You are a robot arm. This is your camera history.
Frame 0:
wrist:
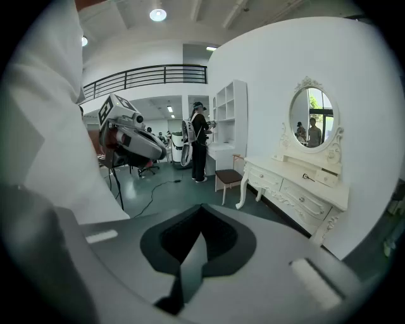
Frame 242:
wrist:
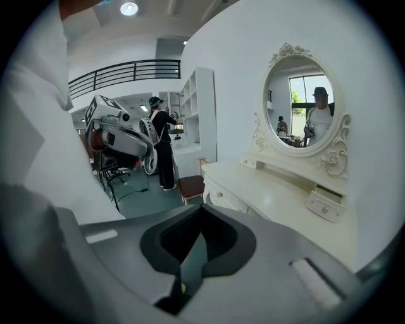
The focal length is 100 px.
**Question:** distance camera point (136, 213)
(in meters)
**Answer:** 1.11 m

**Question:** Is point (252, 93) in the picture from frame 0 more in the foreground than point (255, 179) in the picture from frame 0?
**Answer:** no

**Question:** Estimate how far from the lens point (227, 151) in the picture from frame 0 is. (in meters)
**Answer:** 1.52 m

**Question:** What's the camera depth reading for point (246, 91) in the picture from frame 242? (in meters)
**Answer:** 0.70 m

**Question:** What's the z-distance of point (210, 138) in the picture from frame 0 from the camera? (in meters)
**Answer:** 2.61 m

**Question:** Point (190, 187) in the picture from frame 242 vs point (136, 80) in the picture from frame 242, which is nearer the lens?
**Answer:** point (190, 187) in the picture from frame 242

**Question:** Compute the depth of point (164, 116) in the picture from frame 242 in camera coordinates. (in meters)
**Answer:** 1.27 m

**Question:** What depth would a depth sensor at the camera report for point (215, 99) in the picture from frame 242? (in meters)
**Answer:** 1.16 m

